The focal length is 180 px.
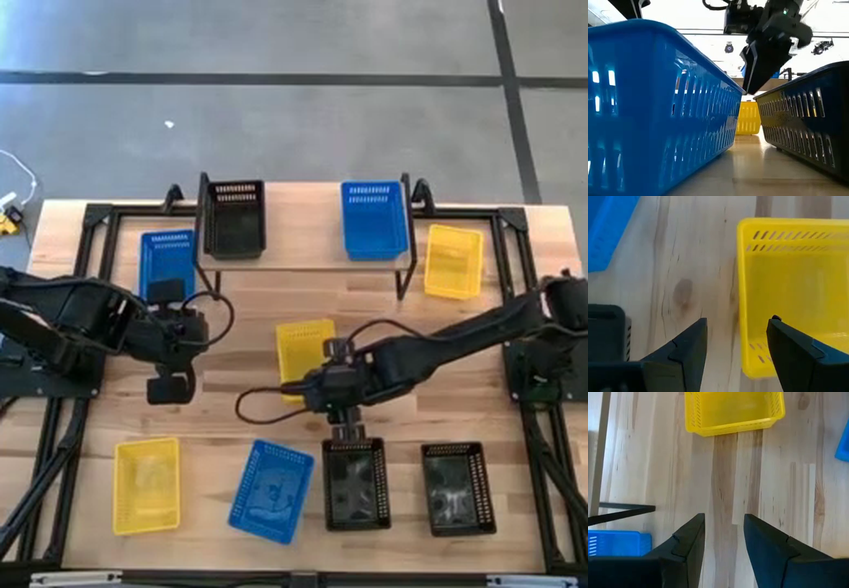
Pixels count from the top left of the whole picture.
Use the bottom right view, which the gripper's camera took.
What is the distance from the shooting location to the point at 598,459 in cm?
21.4

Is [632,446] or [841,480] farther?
[632,446]

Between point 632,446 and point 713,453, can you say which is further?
point 632,446

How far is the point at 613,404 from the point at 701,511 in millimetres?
322

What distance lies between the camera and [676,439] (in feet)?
1.169

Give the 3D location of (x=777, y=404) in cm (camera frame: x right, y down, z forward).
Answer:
(9.3, -13.4, 28.1)

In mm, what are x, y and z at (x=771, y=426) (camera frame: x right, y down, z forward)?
(96, -116, 323)

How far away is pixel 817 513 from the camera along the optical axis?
29.7 cm

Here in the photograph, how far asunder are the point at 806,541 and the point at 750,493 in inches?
4.78

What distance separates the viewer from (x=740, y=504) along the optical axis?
321 mm

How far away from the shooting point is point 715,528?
32.5cm

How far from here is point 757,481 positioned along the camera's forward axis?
0.319 m

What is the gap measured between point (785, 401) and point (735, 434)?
10.6 cm

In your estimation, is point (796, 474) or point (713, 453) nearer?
point (796, 474)

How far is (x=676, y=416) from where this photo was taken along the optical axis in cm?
36.1

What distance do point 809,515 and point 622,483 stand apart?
0.371 metres

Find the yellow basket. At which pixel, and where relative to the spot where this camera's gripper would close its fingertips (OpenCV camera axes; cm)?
(732, 411), offset (2.0, -17.1, 23.0)

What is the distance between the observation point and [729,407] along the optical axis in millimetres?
341
